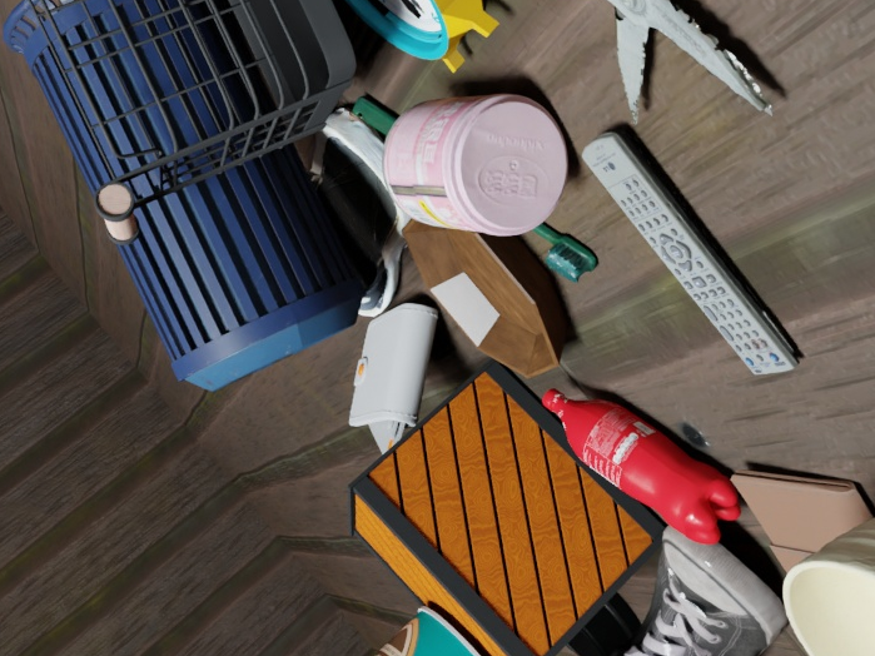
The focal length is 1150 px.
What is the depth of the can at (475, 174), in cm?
56.7
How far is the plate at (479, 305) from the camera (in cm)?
70.3
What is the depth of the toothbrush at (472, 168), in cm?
65.3
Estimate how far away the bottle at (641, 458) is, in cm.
68.6
